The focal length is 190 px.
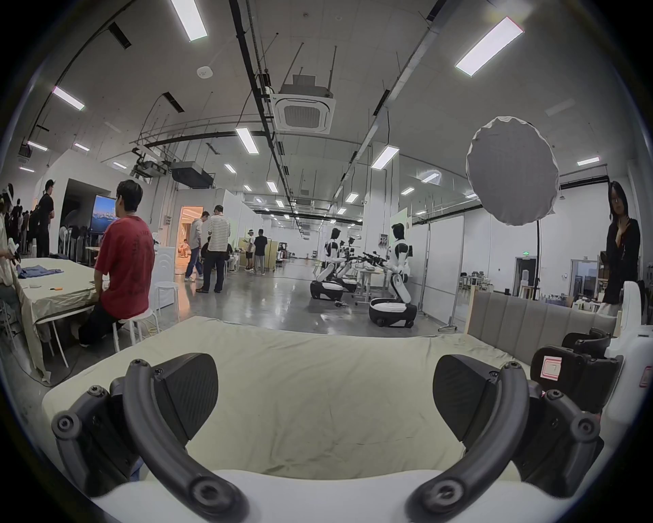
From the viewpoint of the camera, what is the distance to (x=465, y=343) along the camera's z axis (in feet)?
3.329

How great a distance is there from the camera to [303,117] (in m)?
2.736

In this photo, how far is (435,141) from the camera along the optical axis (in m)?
5.063

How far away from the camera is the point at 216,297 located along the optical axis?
324.4 centimetres

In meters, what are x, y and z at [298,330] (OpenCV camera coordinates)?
(-0.356, 0.870, 2.345)

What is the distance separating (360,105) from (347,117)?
69.7 cm

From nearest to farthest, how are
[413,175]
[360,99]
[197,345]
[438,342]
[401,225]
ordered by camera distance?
[197,345]
[438,342]
[401,225]
[360,99]
[413,175]

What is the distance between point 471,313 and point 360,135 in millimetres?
6603

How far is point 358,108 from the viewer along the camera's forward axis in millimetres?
4368

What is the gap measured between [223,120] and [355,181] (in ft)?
17.826

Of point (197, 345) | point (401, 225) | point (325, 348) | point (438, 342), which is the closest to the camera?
point (197, 345)

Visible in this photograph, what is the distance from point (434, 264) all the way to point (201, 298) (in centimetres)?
430.8

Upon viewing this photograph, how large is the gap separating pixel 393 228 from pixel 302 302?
7.394 feet

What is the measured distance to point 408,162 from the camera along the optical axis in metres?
6.900

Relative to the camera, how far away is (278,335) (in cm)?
103.8

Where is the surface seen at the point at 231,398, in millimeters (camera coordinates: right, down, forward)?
(-298, 428, 459)

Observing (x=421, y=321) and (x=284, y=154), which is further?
(x=284, y=154)

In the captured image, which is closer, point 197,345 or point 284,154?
point 197,345

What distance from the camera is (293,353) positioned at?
0.848m

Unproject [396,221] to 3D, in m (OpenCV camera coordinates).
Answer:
(1.641, -0.969, 4.331)

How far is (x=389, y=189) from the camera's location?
638.4 centimetres

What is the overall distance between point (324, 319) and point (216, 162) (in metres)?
8.030

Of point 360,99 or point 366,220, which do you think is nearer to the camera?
point 360,99
